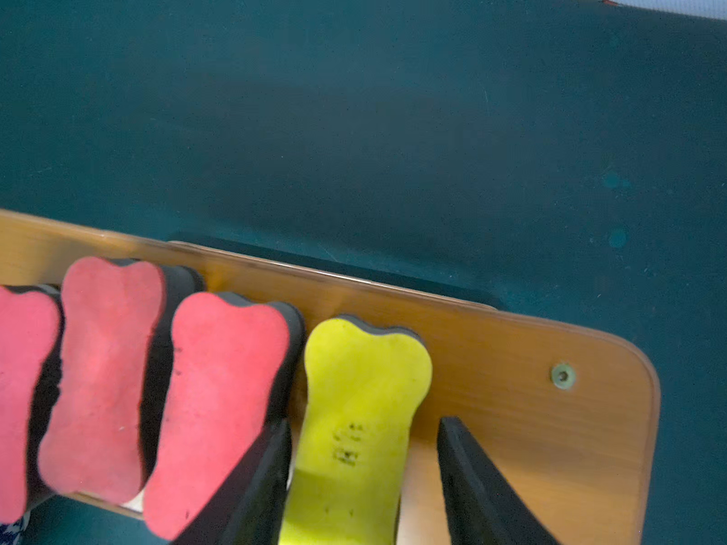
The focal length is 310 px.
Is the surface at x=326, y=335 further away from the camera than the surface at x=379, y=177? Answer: no
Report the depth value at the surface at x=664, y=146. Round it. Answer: 0.25 meters
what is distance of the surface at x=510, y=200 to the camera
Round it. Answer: 0.26 meters
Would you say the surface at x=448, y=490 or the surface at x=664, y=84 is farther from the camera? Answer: the surface at x=664, y=84
